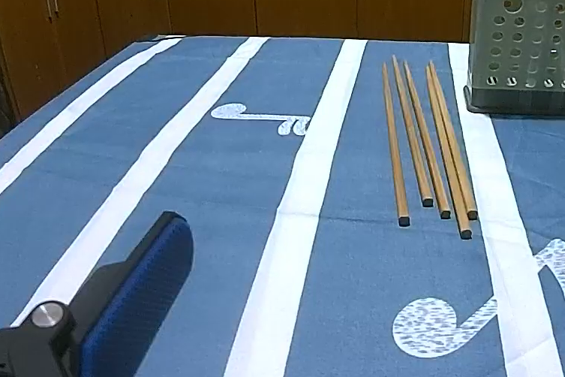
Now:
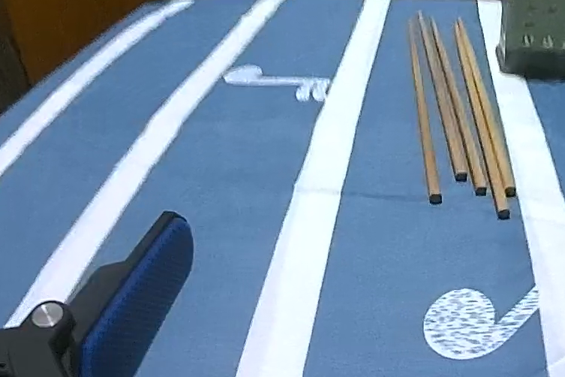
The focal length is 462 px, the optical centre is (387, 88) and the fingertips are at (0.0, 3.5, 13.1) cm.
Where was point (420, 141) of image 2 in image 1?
[391, 171]
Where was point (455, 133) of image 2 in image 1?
[423, 164]
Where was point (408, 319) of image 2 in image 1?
[379, 324]
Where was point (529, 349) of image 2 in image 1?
[488, 350]
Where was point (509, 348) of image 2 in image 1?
[470, 348]
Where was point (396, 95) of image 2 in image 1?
[370, 131]
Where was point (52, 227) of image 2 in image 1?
[51, 242]
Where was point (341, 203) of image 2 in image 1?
[319, 225]
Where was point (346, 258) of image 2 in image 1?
[323, 273]
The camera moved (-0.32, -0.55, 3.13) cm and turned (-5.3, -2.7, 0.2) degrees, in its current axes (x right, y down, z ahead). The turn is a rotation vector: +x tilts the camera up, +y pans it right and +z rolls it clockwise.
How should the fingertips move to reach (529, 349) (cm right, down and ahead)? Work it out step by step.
Match in image 1: (488, 350)
Lens distortion: large, but it has little effect on this depth
With the camera's turn undone = (488, 350) rotated by (5.3, 2.7, -0.2) degrees = (507, 298)
Parallax in y = 298 - 349 = -51 px
Pixels from centre = 298 - 88 = 210 px
Depth = (focal length · move down - pixels from centre · move ahead) / parallax = (462 · (-0.55) - 210 · 3.13) / (-51) = (-254.1 - 657.3) / (-51) = -911.4 / (-51) = 17.9 cm
Right of the camera ≈ 6.5 cm
Down from the camera ≈ 11.9 cm
Offset = (right, down, depth) - fingertips = (6.5, 11.9, 17.9) - (0.0, 3.5, 13.1) = (6.5, 8.4, 4.8) cm
Between the fingers? no
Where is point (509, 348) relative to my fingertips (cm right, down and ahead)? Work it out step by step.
Match in image 1: (470, 348)
Lens distortion: large, but it has little effect on this depth
With the camera's turn undone = (470, 348) rotated by (5.3, 2.7, -0.2) degrees = (489, 296)
Parallax in y = 296 - 348 = -52 px
Pixels from centre = 296 - 88 = 208 px
Depth = (focal length · move down - pixels from centre · move ahead) / parallax = (462 · (-0.55) - 208 · 3.13) / (-52) = (-254.1 - 651.04) / (-52) = -905.14 / (-52) = 17.4 cm
Right of the camera ≈ 5.4 cm
Down from the camera ≈ 11.4 cm
Offset = (right, down, depth) - fingertips = (5.4, 11.4, 17.4) - (0.0, 3.5, 13.1) = (5.4, 7.9, 4.3) cm
Between the fingers? no
